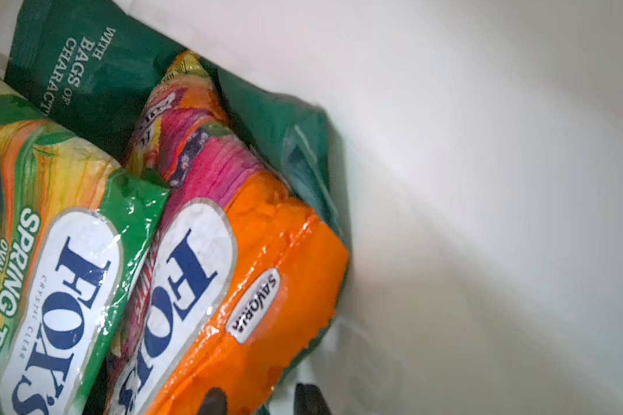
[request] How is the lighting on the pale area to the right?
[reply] It is soft and uneven, with brighter patches and faint grey shadows.
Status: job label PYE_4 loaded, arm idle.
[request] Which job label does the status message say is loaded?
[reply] The loaded job label is PYE_4.
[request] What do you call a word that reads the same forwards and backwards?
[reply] It is called a palindrome.
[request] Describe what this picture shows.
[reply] Colourful Fox's packets and dark green packaging lie together on the left against a plain pale surface, with two dark tips poking in at the bottom edge.
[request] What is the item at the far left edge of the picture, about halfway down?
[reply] It is a shiny green and yellow Fox's packet, partly cut off by the edge of the picture.
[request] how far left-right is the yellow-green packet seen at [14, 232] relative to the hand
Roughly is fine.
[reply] left 0.10 meters
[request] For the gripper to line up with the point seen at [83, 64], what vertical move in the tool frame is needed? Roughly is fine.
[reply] up 0.05 meters
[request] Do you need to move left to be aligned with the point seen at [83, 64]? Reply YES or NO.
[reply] YES
